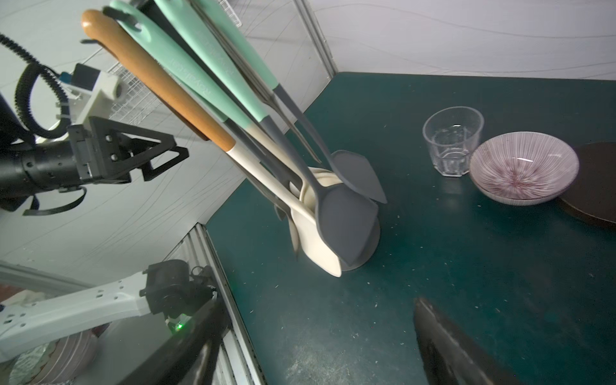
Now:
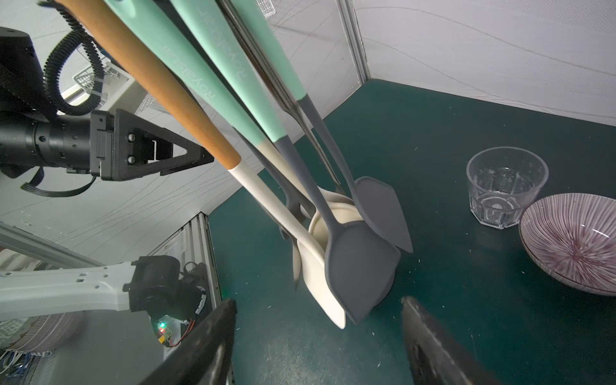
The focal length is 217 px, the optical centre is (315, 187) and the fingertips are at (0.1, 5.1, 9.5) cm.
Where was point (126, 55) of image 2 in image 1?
[144, 70]
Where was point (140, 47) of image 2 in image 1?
[152, 65]
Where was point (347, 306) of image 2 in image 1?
[339, 252]
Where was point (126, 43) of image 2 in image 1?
[144, 61]
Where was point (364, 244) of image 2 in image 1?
[346, 202]
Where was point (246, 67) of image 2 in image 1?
[231, 67]
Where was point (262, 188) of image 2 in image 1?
[254, 164]
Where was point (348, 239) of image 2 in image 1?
[332, 198]
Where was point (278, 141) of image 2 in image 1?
[263, 121]
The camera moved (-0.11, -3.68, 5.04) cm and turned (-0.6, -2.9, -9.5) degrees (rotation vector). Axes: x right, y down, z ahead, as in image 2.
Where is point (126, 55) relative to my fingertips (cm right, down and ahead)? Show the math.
Match in image 1: (144, 70)
Lens distortion: small
Corrected for the turn = (144, 70) rotated by (0.6, 2.9, 9.5) degrees = (181, 46)
Shift in x = 181 - 126 = 55 px
Pixels from centre = 181 - 315 = -134 px
Depth = (focal length * move right - pixels from centre * move ahead) / shift = (217 * (-0.11) - (-134) * 5.04) / 55 = (-23.87 - (-675.36)) / 55 = 651.49 / 55 = 11.8 cm
Right of the camera: about -10.3 cm
Down from the camera: about -6.7 cm
Offset = (right, down, depth) - fingertips = (-10.3, -6.7, 11.8) - (0.1, 5.1, 9.5) = (-10.4, -11.8, 2.3) cm
Between the fingers? no
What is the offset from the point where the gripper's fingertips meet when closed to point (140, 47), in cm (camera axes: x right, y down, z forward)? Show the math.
Match in image 1: (152, 65)
Lens distortion: small
Corrected for the turn = (152, 65) rotated by (0.6, 2.9, 9.5) degrees = (189, 42)
Shift in x = 189 - 140 = 49 px
Pixels from centre = 189 - 315 = -126 px
Depth = (focal length * move right - pixels from centre * move ahead) / shift = (217 * (-0.11) - (-126) * 5.04) / 49 = (-23.87 - (-635.04)) / 49 = 611.17 / 49 = 12.5 cm
Right of the camera: about -10.2 cm
Down from the camera: about -7.5 cm
Offset = (right, down, depth) - fingertips = (-10.2, -7.5, 12.5) - (0.1, 5.1, 9.5) = (-10.3, -12.6, 3.0) cm
Between the fingers? no
